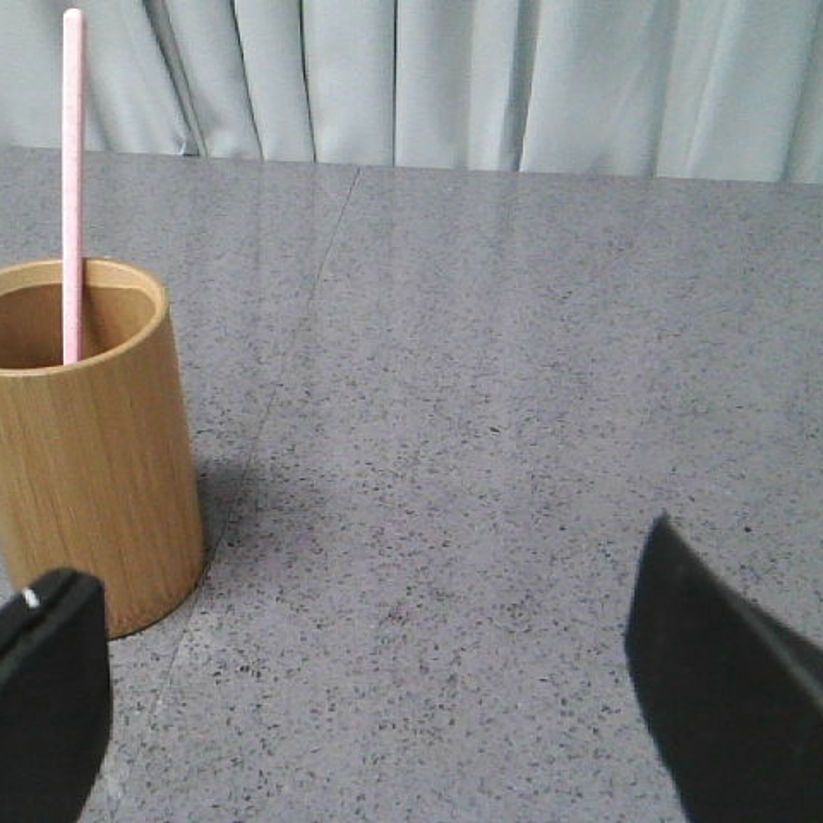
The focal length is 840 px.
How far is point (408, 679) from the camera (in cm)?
32.4
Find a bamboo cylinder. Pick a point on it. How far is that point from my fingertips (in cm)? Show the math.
Where the fingertips would meet: pixel (367, 623), depth ≈ 11.7 cm
Bamboo cylinder: pixel (79, 446), depth ≈ 28.4 cm
Ahead = object depth - fingertip depth = 28.4 - 11.7 = 16.7 cm
Right of the fingertips ≈ -9.2 cm
Down from the fingertips ≈ -1.4 cm
Straight-line distance = √(ahead² + right² + down²) = √(16.7² + (-9.2)² + (-1.4)²) = 19.1 cm
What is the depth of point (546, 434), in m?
0.443
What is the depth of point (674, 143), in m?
0.707
